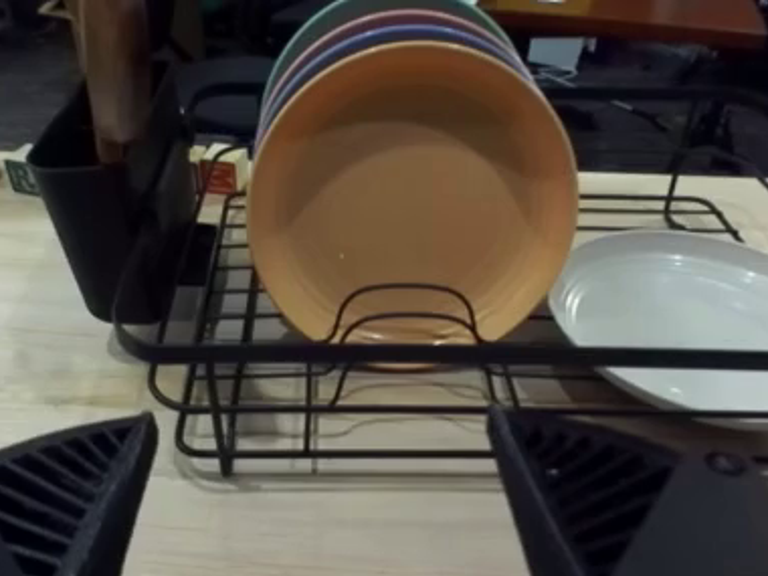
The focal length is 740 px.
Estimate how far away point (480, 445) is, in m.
0.39
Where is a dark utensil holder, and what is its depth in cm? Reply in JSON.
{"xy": [122, 205], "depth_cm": 37.1}
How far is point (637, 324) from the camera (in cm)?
44.2
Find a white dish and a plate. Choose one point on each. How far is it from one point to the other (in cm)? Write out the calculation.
White dish: pixel (655, 290), depth ≈ 46.4 cm
Plate: pixel (413, 184), depth ≈ 40.6 cm
Offset across the image ≈ 16.9 cm
Depth offset = 46.4 − 40.6 = 5.8 cm
Distance = √(offset across the image² + depth offset²) = √(16.9² + 5.8²) = 17.9 cm
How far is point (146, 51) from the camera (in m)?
0.25
